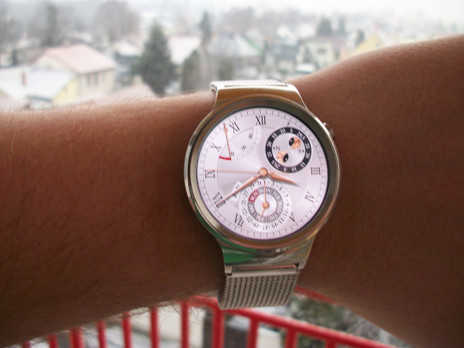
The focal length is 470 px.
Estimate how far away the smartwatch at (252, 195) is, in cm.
15.0
